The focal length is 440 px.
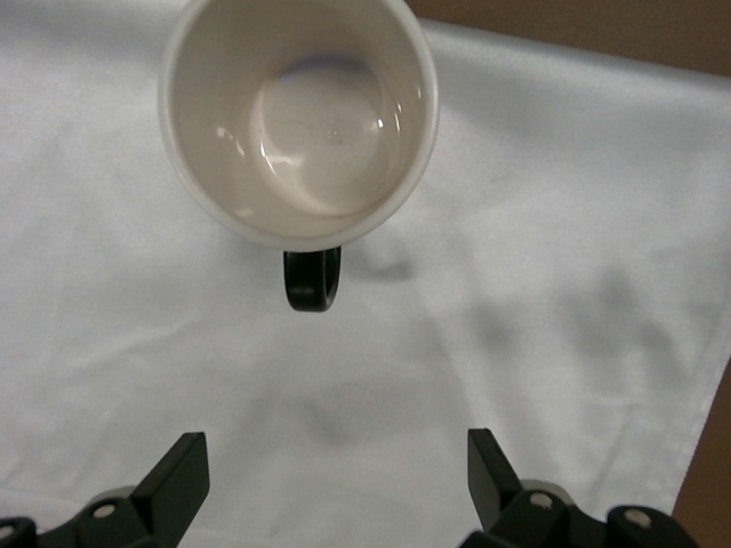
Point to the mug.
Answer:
(298, 120)

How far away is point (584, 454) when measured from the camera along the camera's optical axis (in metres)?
0.257

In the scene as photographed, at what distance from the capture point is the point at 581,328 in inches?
9.58

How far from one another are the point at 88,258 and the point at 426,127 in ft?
0.675

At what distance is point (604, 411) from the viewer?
0.830ft

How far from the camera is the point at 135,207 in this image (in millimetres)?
238

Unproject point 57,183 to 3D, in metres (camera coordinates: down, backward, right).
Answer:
(-0.050, -0.237, -0.169)

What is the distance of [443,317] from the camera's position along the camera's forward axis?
0.246 meters

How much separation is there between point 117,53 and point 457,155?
180 mm

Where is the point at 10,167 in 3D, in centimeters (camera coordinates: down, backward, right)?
(-5.9, -23.6, -19.3)

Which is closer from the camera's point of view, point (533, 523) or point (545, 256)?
point (533, 523)

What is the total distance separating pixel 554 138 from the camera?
8.63 inches

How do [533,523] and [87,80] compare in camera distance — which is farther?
[87,80]

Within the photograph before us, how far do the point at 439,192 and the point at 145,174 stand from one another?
15.6cm

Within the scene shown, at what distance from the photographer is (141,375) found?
0.848 feet

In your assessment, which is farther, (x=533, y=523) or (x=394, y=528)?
(x=394, y=528)

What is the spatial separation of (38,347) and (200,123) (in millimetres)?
194

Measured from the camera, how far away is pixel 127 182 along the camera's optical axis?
236 mm
